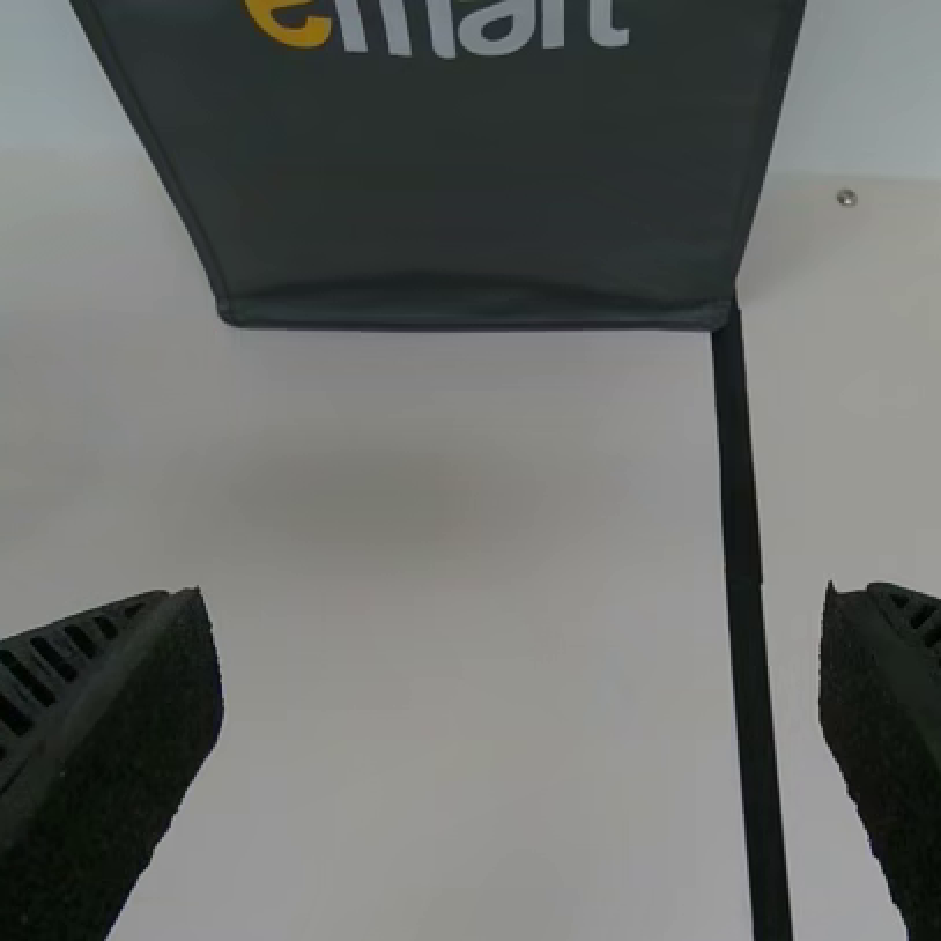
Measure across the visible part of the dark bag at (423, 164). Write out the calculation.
Real span ≈ 28.9 cm
Opposite edges: (156, 164), (764, 164)
Span in pixels = 764 − 156 = 608 px
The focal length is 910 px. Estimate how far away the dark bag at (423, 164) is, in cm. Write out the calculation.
Depth = focal length × real span / span in pixels = 910 × 28.9 / 608 = 43.3 cm
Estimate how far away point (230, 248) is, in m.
0.478
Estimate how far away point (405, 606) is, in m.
0.456
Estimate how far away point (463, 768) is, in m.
0.424
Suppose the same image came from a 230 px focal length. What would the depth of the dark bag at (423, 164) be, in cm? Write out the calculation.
Depth = focal length × real span / span in pixels = 230 × 28.9 / 608 = 10.9 cm
